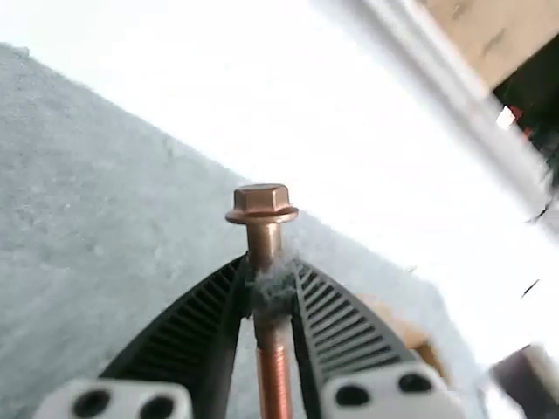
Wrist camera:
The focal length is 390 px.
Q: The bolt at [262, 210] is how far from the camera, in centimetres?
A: roughly 11.1cm
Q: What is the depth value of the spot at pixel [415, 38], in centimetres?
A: roughly 45.2cm
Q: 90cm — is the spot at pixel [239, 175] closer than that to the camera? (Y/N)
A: Y
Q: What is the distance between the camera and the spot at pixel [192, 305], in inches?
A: roughly 4.1in
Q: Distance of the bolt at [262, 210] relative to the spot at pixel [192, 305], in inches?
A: roughly 1.3in
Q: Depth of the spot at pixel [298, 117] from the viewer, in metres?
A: roughly 0.480m
